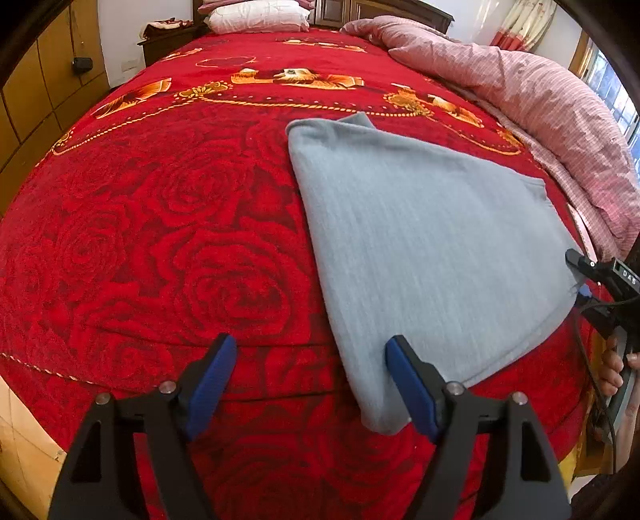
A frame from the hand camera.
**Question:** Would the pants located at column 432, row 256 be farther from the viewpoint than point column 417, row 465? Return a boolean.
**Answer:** True

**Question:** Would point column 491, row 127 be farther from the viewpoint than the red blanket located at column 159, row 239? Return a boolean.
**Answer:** True

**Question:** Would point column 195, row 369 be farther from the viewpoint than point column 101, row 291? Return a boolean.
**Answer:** False

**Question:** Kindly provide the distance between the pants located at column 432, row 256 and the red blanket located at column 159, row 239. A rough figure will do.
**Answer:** 17cm

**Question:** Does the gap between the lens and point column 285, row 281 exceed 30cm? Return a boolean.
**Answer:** False

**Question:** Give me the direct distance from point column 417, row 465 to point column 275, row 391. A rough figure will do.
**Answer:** 9cm

